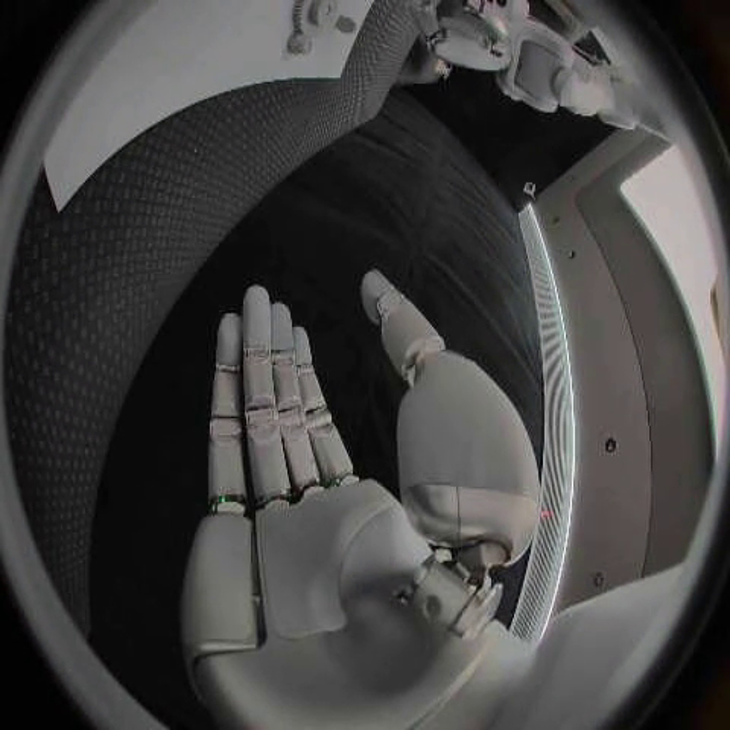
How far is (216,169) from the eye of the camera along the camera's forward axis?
148mm

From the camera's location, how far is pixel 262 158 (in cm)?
20.9

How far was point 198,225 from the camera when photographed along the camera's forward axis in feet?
0.56

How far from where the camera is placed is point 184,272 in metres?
0.18

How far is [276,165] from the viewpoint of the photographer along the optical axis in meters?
0.25

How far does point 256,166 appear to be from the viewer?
208 millimetres

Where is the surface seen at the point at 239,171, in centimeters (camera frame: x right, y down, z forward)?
(-14.6, -19.0, 18.3)

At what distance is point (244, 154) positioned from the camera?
17.2 centimetres

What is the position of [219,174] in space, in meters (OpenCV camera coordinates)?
(-0.152, -0.167, 0.157)

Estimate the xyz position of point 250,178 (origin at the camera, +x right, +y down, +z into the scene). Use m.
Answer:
(-0.147, -0.202, 0.211)

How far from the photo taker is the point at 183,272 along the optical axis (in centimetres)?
18.1

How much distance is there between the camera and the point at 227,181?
0.17 m
